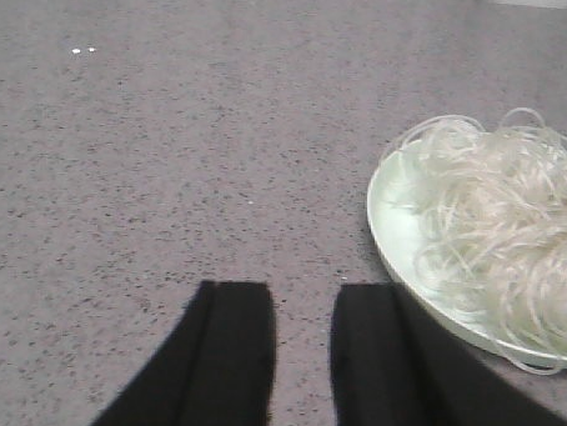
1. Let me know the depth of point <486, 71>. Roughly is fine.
53 cm
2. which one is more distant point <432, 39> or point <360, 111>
point <432, 39>
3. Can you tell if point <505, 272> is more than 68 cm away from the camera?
no
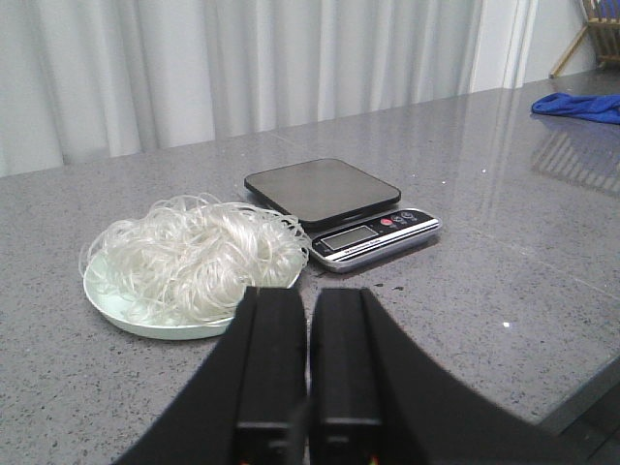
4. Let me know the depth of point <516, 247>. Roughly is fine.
48 cm
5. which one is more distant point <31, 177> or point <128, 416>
point <31, 177>
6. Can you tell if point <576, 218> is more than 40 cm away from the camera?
yes
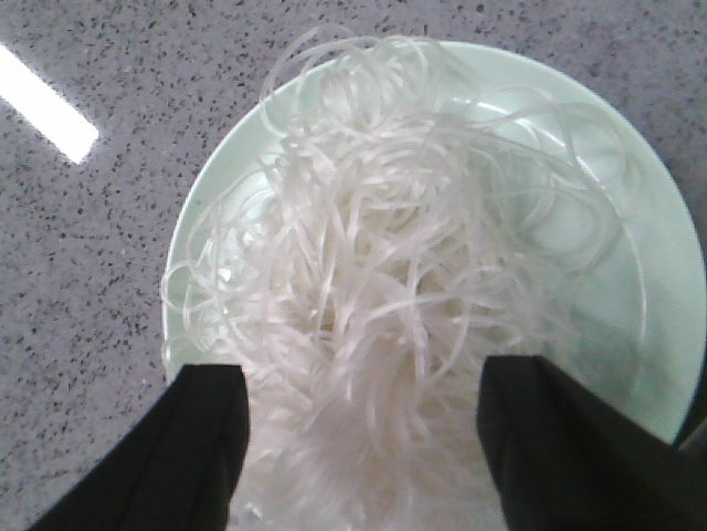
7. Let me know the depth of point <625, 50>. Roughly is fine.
19 cm
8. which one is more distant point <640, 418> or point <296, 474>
point <640, 418>
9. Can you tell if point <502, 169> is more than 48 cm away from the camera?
no
